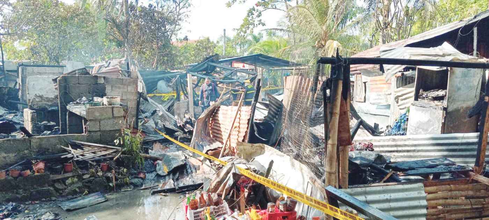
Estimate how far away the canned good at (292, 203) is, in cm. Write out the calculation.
Endpoints: (289, 196), (289, 211)
Physical size ≈ 16.7 cm
Size in pixels = 211 - 196 = 15 px
Focal length ≈ 310 px
Depth = focal length × physical size / size in pixels = 310 × 16.7 / 15 = 345.1 cm
